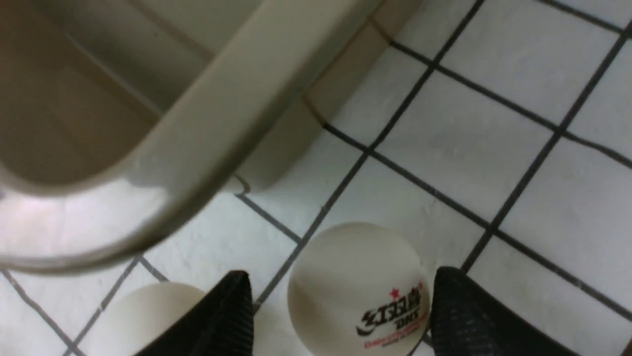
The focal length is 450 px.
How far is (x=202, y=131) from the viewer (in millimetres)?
69

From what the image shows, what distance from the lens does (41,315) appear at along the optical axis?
0.168 metres

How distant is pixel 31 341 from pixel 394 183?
14.5 cm

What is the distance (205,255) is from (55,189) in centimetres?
9.0

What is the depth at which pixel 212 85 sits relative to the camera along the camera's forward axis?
0.071m

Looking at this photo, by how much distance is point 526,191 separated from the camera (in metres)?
0.143

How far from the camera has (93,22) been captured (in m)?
0.200

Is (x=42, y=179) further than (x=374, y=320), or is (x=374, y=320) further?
(x=374, y=320)

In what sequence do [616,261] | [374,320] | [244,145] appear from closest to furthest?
[244,145]
[374,320]
[616,261]

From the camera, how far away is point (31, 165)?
0.269 feet

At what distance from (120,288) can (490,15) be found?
6.56 inches

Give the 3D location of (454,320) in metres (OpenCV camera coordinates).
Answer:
(0.029, 0.030, 0.100)

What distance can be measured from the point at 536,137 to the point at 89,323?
16.8cm

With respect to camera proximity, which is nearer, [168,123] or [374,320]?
[168,123]

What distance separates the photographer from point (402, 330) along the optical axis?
0.361 feet

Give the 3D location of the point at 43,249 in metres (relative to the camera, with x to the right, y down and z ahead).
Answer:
(-0.044, 0.010, 0.070)

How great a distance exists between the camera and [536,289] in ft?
0.439

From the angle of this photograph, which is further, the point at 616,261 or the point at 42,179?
the point at 616,261

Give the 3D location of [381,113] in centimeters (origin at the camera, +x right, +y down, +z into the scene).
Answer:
(2.0, -2.6, 16.1)

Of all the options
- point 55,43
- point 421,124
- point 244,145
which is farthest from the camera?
point 55,43

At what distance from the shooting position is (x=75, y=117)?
12.5 cm

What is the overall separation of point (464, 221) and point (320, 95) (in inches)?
2.40

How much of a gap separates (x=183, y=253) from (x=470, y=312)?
0.108 metres
